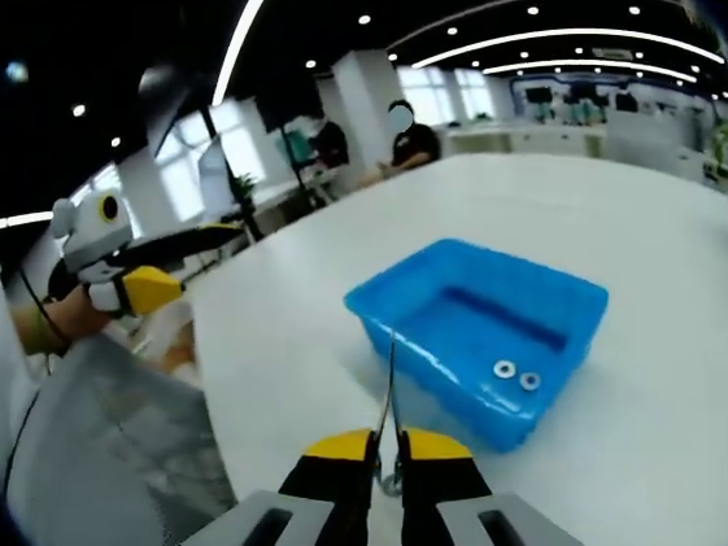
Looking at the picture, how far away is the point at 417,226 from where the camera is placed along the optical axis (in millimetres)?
464

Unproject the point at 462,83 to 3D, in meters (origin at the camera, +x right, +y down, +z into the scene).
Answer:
(1.940, -4.034, 4.485)

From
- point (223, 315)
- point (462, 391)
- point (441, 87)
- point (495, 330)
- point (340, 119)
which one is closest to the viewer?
point (462, 391)

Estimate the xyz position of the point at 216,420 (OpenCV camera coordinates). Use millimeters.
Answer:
(-145, 136, 207)

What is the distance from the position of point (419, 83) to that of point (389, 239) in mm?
5200

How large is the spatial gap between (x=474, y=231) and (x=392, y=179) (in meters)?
0.622

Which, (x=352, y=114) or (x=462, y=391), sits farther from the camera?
(x=352, y=114)

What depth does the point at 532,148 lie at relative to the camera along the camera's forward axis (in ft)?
6.567

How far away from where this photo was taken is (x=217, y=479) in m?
0.164

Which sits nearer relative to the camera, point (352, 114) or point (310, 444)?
point (310, 444)

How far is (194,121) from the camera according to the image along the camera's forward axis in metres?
2.848

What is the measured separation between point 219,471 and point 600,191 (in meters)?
0.749

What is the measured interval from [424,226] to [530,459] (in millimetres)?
391

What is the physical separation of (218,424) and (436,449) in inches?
8.67

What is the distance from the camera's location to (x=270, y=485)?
0.141 meters

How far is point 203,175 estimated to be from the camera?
838 mm

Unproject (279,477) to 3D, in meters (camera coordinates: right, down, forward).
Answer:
(-0.063, 0.140, 0.146)

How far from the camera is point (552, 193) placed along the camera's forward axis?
439 mm

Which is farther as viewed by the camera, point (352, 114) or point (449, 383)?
point (352, 114)

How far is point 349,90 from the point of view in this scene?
3.220 meters

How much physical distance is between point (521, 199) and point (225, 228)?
49.0 centimetres

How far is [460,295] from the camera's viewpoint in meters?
0.258

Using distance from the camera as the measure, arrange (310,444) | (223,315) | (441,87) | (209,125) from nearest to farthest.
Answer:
(310,444)
(223,315)
(209,125)
(441,87)
